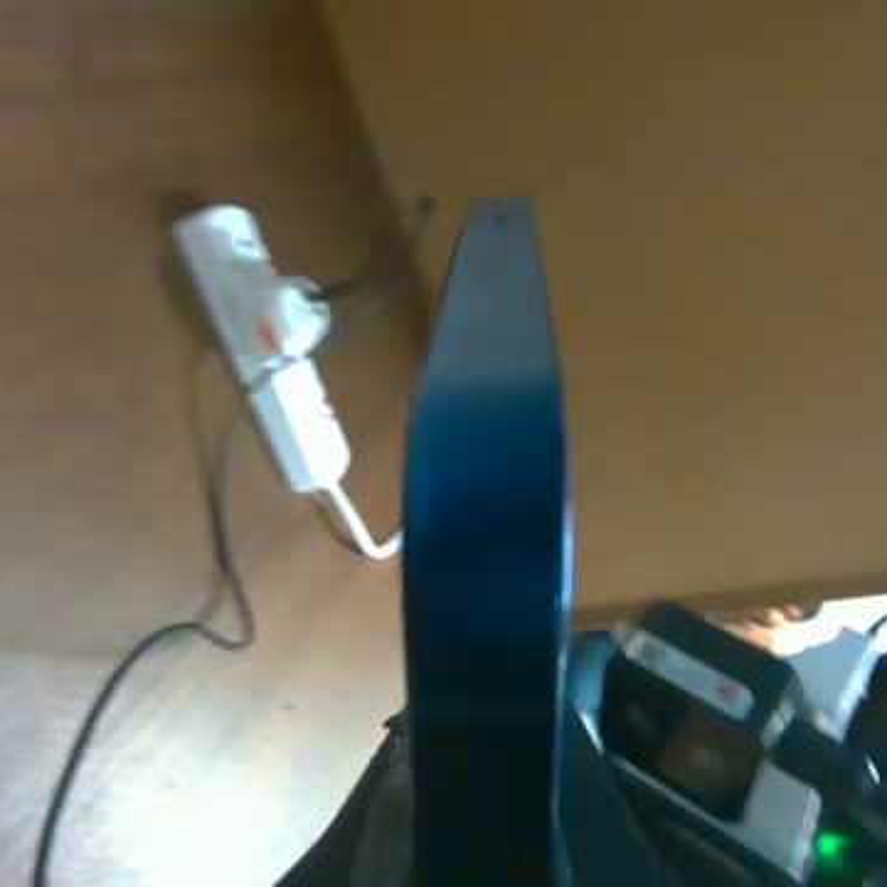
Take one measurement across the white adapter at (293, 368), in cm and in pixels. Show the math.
Physical size ≈ 30.3 cm
Edges: (220, 207), (380, 557)
Apparent size = √((380 − 220)² + (557 − 207)²) = 385 px
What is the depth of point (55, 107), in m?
0.45
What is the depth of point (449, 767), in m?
0.06
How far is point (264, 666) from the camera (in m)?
0.51
